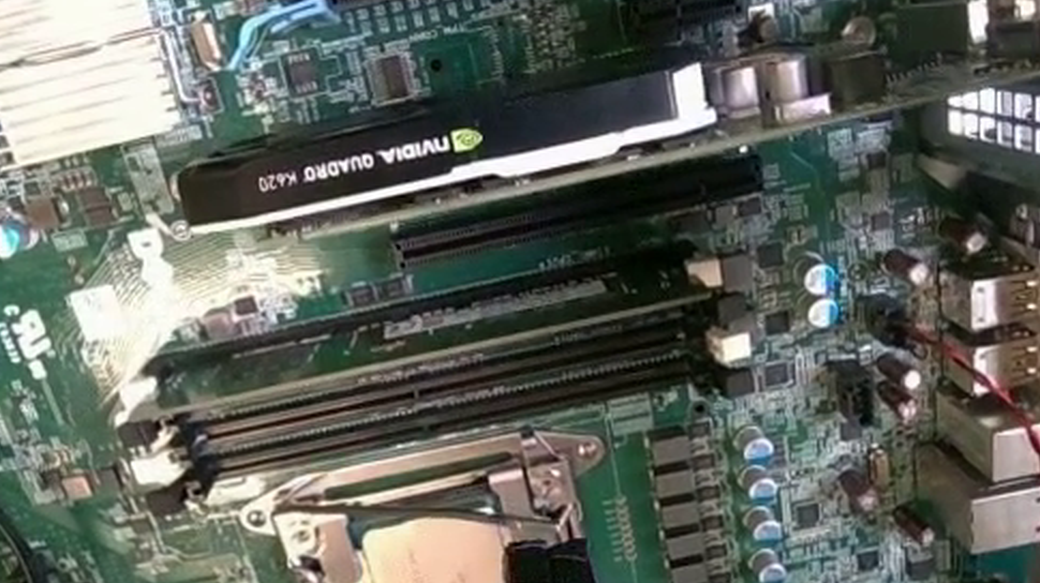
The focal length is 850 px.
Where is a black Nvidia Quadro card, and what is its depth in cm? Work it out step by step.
Location: (455, 144)
Endpoints: (180, 200), (706, 96)
Span in the image = √((706 − 180)² + (200 − 96)²) = 536 px
True span ≈ 8.8 cm
Depth = focal length × true span ÷ span in the image = 850 × 8.8 ÷ 536 = 14.0 cm
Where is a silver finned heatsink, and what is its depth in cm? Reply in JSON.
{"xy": [50, 35], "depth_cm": 18.4}
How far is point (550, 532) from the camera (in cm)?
23.6
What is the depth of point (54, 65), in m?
0.19
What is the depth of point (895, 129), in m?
0.21
